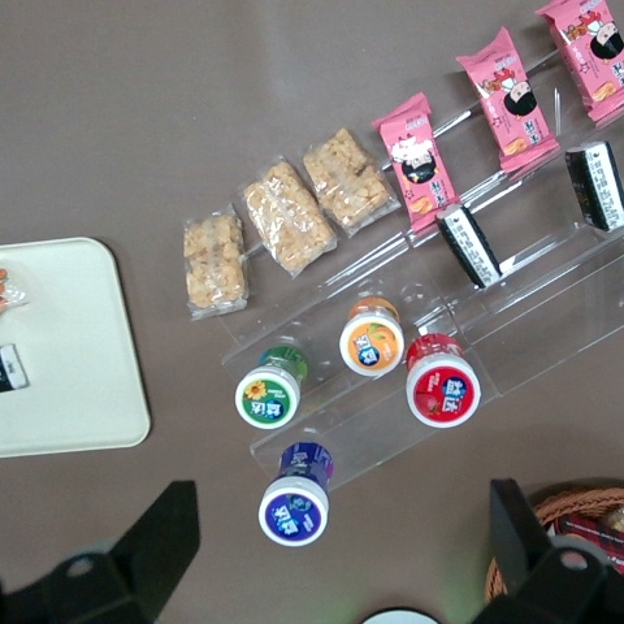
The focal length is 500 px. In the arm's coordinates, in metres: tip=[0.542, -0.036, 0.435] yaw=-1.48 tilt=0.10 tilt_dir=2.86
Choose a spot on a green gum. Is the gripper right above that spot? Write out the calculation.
Green gum: at (271, 390)
Spot straight below the gripper: (387, 274)
Error right in the picture ≈ -0.099 m
Error up in the picture ≈ -0.077 m
Picture right, in the arm's axes = (cos(yaw), sin(yaw)) = (cos(-1.48), sin(-1.48)) = (0.091, -0.996)
Picture up, in the arm's axes = (-sin(yaw), cos(yaw)) = (0.996, 0.091)
Move = error right * picture right + error up * picture up = -0.099 * (0.091, -0.996) + (-0.077) * (0.996, 0.091) = (-0.086, 0.092) m
Goal = tip + move = (0.542, -0.036) + (-0.086, 0.092) = (0.456, 0.056) m
Distance to move = sqrt((-0.086)^2 + 0.092^2) = 0.126 m
Lined up (within 0.02 m)? 0.126 >= 0.02, so no
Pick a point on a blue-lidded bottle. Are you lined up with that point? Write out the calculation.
Blue-lidded bottle: at (294, 506)
Spot straight below the gripper: (387, 274)
Error right in the picture ≈ -0.070 m
Error up in the picture ≈ -0.151 m
Picture right, in the arm's axes = (cos(yaw), sin(yaw)) = (cos(-1.48), sin(-1.48)) = (0.091, -0.996)
Picture up, in the arm's axes = (-sin(yaw), cos(yaw)) = (0.996, 0.091)
Move = error right * picture right + error up * picture up = -0.070 * (0.091, -0.996) + (-0.151) * (0.996, 0.091) = (-0.157, 0.056) m
Goal = tip + move = (0.542, -0.036) + (-0.157, 0.056) = (0.385, 0.020) m
Distance to move = sqrt((-0.157)^2 + 0.056^2) = 0.167 m
Lined up (within 0.02 m)? 0.167 >= 0.02, so no
